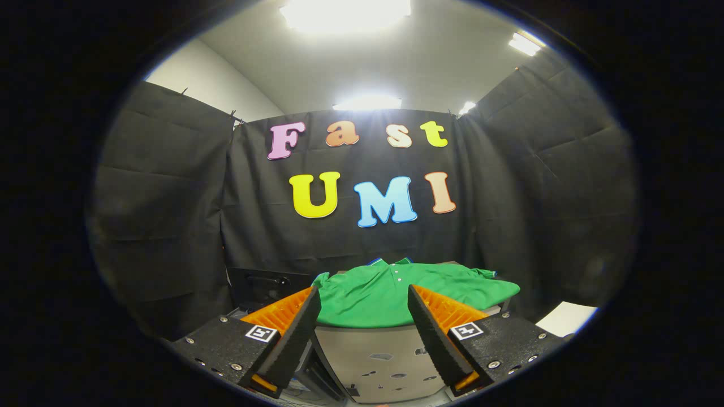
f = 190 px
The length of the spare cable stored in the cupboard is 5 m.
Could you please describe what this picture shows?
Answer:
A two-fingered gripper faces a green shirt laid on a table, with colourful letters on a black curtain behind it.
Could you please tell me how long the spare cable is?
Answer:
5 m
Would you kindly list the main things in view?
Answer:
Green shirt, table, colourful letters, black curtains, gripper fingers, ceiling lights
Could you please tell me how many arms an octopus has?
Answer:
Eight arms
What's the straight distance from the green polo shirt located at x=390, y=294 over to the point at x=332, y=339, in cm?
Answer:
15.8 centimeters
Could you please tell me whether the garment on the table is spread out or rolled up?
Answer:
It is spread out across the table.
